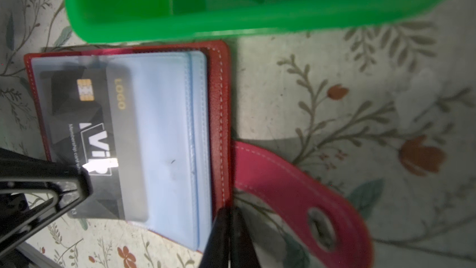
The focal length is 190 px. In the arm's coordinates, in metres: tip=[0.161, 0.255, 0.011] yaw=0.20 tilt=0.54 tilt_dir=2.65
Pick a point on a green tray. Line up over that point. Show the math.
Green tray: pixel (134, 3)
Where the gripper would land: (231, 214)
Error right in the image: about -0.031 m
Error up in the image: about 0.092 m
Image right, in the arm's axes = (cos(yaw), sin(yaw)) = (cos(0.20), sin(0.20)) = (0.980, 0.199)
Image up, in the arm's axes = (-sin(yaw), cos(yaw)) = (-0.199, 0.980)
Move = error right * image right + error up * image up = -0.031 * (0.980, 0.199) + 0.092 * (-0.199, 0.980) = (-0.049, 0.084) m
Target = tip + move = (0.161, 0.255) + (-0.049, 0.084) = (0.112, 0.339) m
Distance to move = sqrt((-0.049)^2 + 0.084^2) = 0.097 m
Lined up before moving (within 0.02 m)? 0.097 >= 0.02, so no
